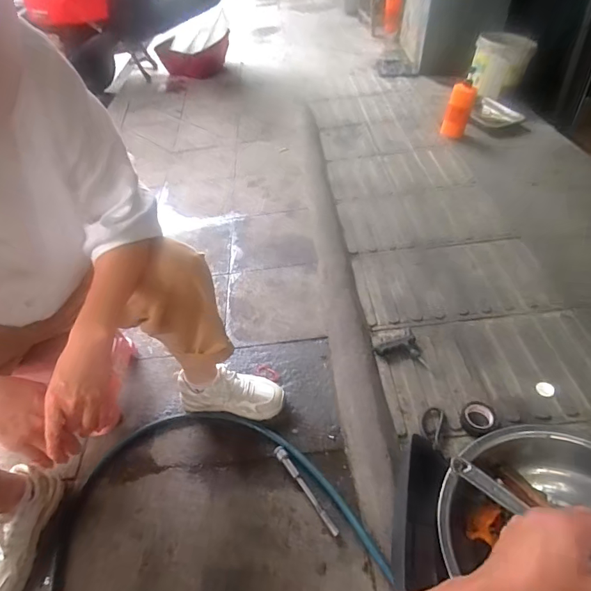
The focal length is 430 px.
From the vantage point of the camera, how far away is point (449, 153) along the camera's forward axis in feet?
5.174

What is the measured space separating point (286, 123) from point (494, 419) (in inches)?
59.48

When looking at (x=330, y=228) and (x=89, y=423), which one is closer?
(x=89, y=423)

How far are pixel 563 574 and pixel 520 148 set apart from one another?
5.421ft

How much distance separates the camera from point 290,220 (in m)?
1.421

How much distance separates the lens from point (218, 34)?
2226mm

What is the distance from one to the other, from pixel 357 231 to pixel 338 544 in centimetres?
86.8

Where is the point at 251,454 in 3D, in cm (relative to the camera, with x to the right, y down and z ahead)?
(-9.0, 32.3, 86.9)

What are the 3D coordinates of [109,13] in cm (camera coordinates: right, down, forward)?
(-95.7, -144.9, 219.3)

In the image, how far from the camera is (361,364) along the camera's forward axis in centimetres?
97.4

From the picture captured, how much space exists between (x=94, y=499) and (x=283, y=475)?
36.3 centimetres

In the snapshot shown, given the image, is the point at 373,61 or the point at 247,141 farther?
the point at 373,61

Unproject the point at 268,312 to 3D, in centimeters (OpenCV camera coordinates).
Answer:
(-7.3, 4.5, 114.3)

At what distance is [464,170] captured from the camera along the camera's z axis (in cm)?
146.4

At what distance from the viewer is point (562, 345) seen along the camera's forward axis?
0.967 m

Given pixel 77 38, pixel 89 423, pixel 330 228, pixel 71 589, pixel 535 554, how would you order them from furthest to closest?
pixel 77 38, pixel 330 228, pixel 71 589, pixel 89 423, pixel 535 554

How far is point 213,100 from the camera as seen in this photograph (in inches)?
82.96

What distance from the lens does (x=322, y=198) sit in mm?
1475

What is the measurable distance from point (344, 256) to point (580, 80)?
3.978 feet

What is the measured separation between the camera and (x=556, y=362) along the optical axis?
937 millimetres

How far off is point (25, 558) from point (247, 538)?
1.250 feet

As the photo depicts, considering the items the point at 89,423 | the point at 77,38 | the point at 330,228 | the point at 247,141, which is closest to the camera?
the point at 89,423
